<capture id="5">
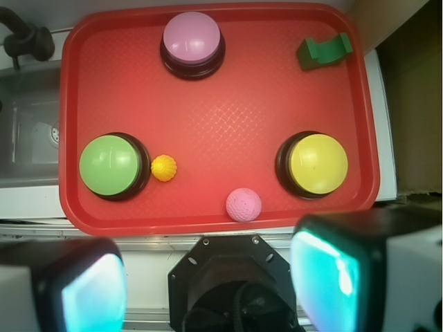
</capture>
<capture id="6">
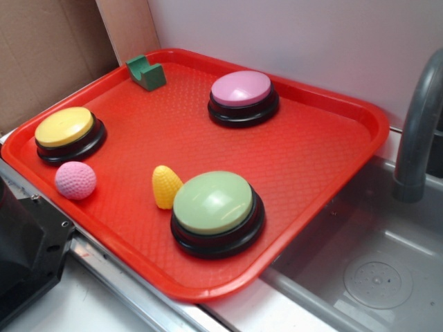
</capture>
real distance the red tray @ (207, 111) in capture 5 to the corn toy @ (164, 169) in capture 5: 99 millimetres
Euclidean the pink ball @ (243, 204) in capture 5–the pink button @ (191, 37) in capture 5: 216 millimetres
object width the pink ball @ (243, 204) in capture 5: 42 millimetres
